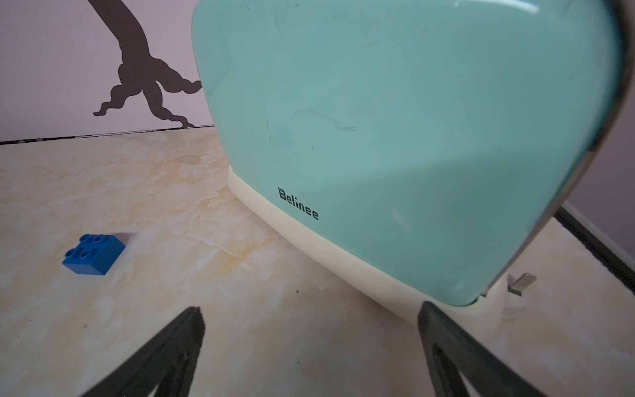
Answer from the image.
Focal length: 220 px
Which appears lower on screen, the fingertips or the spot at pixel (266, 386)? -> In the picture, the spot at pixel (266, 386) appears lower than the fingertips.
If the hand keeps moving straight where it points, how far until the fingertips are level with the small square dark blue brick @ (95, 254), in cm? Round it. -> Approximately 10 cm.
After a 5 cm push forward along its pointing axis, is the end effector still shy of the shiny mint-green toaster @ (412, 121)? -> No.
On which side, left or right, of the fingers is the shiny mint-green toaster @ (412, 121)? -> Right!
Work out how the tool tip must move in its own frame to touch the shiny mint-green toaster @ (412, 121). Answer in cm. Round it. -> In the end effector's own frame, reaching the shiny mint-green toaster @ (412, 121) takes a move of 4 cm right, 7 cm up and 3 cm forward.
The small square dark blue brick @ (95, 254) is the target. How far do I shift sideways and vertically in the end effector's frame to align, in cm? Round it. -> The gripper should go 21 cm left and 6 cm down.
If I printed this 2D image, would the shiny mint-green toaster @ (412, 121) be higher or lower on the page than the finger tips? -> The shiny mint-green toaster @ (412, 121) is higher in the 2D image.
